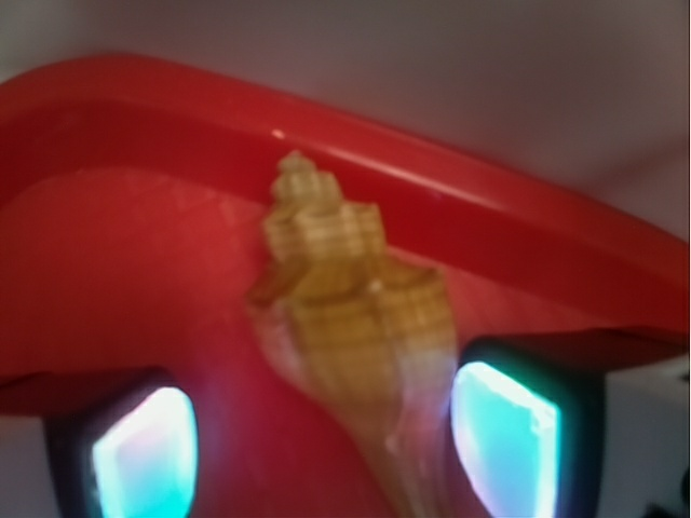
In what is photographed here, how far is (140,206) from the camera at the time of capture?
92mm

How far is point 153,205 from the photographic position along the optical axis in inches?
3.63

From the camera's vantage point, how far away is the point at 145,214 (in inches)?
3.61

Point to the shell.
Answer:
[352, 314]
